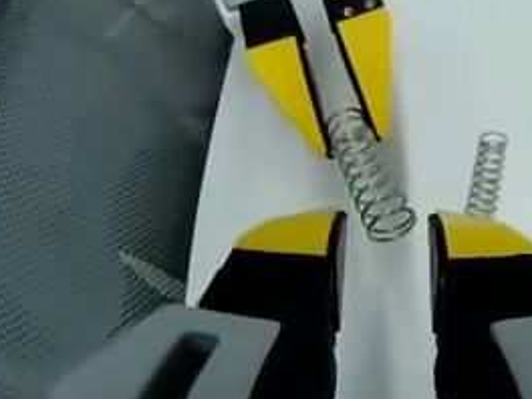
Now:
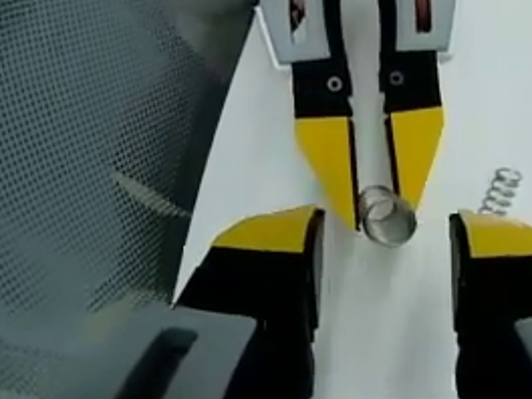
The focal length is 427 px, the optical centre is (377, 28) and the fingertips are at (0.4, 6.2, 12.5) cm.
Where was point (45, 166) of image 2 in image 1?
[38, 218]
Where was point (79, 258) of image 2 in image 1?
[76, 316]
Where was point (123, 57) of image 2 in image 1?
[109, 126]
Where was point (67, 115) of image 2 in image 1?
[59, 174]
